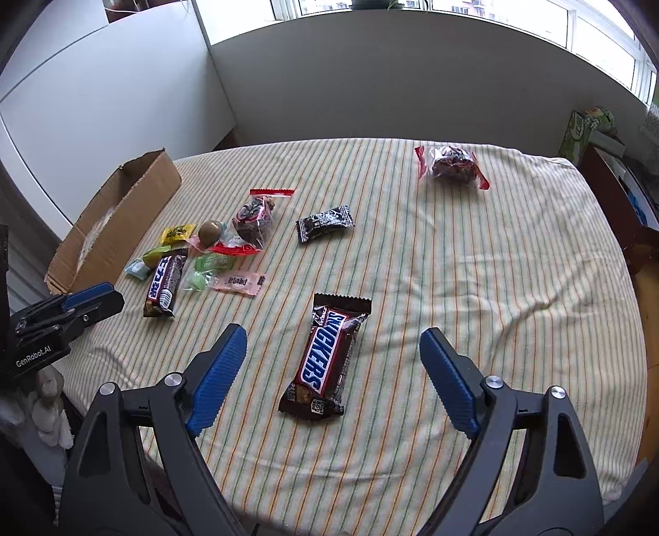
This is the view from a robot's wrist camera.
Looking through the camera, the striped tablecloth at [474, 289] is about 168 millimetres away.
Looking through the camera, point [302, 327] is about 175 millimetres away.
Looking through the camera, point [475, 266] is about 180 millimetres away.
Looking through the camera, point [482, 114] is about 536 millimetres away.
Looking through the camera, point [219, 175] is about 315 millimetres away.
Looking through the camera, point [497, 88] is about 452 millimetres away.
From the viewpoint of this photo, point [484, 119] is 545 millimetres away.
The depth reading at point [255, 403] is 148 millimetres.
